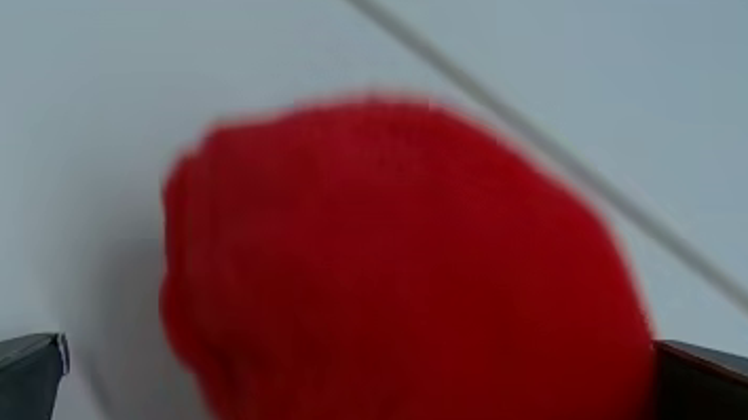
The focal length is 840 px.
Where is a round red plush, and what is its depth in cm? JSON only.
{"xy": [421, 342], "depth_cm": 8.6}
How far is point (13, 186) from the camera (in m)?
0.120
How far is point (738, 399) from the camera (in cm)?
7.8
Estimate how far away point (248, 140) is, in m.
0.089
